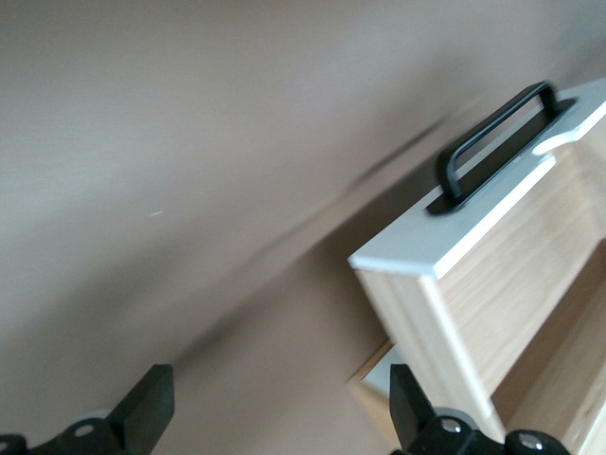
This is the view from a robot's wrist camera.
Q: Could you estimate how far pixel (418,78) is from the camera? Use cm.
A: 43.8
Q: In terms of distance from the camera, does pixel (528,402) exceed pixel (356,243)?
A: no
Q: Which one is closer to the lens, pixel (76,395) or pixel (238,133), in this image?
A: pixel (76,395)
